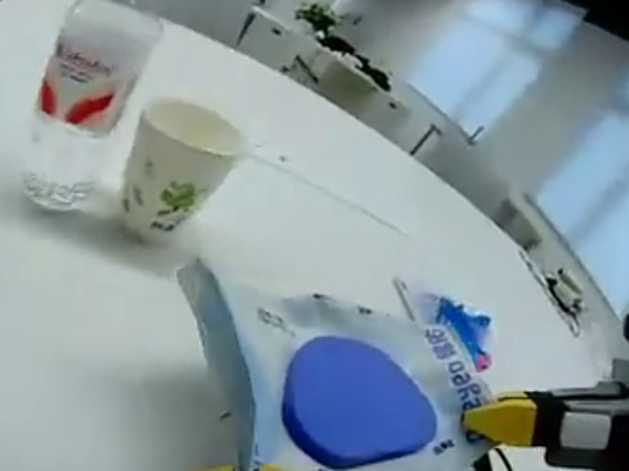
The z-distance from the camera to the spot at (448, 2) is 410.4 cm.
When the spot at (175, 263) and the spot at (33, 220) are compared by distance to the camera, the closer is the spot at (33, 220).
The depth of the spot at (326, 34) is 334.0 cm.
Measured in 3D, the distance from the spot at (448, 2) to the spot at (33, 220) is 518.4 cm.
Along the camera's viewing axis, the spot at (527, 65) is 297.2 cm out.
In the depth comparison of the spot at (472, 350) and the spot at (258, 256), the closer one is the spot at (258, 256).
